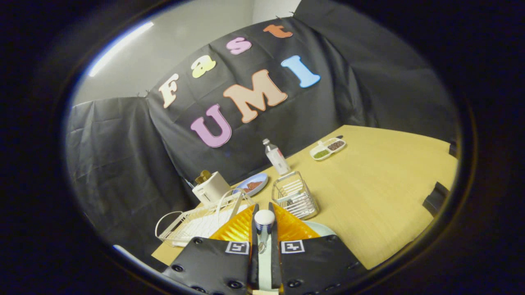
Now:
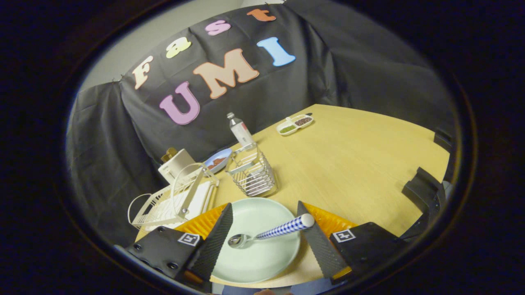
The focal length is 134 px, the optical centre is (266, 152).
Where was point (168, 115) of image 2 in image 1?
[200, 137]
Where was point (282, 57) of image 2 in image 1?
[307, 77]
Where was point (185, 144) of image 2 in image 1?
[217, 165]
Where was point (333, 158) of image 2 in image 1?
[366, 182]
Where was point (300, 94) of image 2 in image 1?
[329, 116]
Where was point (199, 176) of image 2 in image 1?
[238, 201]
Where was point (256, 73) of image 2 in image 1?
[285, 95]
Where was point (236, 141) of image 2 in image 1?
[269, 165]
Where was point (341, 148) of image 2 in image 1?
[373, 171]
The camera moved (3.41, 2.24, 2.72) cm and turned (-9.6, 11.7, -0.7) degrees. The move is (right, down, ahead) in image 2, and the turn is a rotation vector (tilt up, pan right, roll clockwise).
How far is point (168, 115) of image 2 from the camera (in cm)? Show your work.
Same point in image 1: (200, 137)
Lens distortion: too large to triangulate
Estimated depth ~ 78.5 cm
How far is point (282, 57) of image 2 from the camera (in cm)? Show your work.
Same point in image 1: (307, 77)
Lens distortion: too large to triangulate
Estimated depth ~ 67.2 cm
